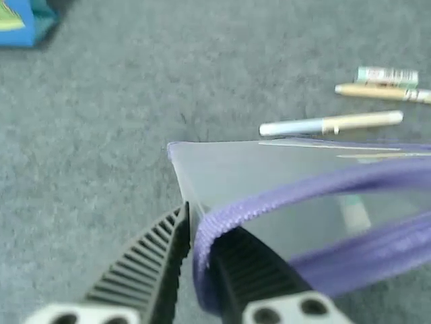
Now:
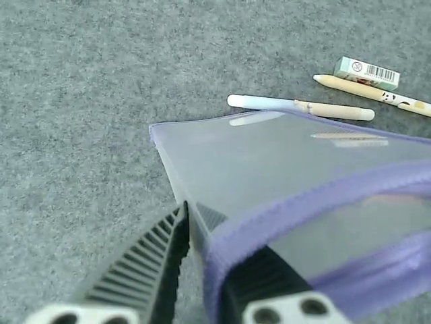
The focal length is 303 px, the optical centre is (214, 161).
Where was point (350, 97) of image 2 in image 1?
[374, 102]
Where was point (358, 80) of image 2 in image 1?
[378, 85]
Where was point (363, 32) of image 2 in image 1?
[375, 48]
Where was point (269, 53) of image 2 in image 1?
[291, 76]
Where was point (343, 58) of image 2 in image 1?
[359, 68]
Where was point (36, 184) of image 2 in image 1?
[99, 205]
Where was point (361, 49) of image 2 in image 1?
[375, 62]
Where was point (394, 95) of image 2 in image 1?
[417, 92]
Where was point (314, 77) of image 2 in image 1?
[336, 89]
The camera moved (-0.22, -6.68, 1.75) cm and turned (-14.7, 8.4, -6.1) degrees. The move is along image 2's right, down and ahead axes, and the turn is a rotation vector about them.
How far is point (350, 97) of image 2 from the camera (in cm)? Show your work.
In image 1: (374, 102)
Lens distortion: small
Corrected for the turn = (374, 102) rotated by (14.7, -8.4, 6.1) degrees = (340, 38)
Disparity in y = 38 - 97 = -59 px
Pixels from centre = 38 - 161 = -123 px
Depth = (focal length · move down - pixels from centre · move ahead) / disparity = (303 · (-6.68) - (-123) · 1.75) / (-59) = (-2024.04 - (-215.25)) / (-59) = -1808.79 / (-59) = 30.7 cm
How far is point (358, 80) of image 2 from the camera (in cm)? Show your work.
In image 1: (378, 85)
Lens distortion: small
Corrected for the turn = (378, 85) rotated by (14.7, -8.4, 6.1) degrees = (348, 21)
Disparity in y = 21 - 80 = -59 px
Pixels from centre = 21 - 161 = -140 px
Depth = (focal length · move down - pixels from centre · move ahead) / disparity = (303 · (-6.68) - (-140) · 1.75) / (-59) = (-2024.04 - (-245)) / (-59) = -1779.04 / (-59) = 30.2 cm
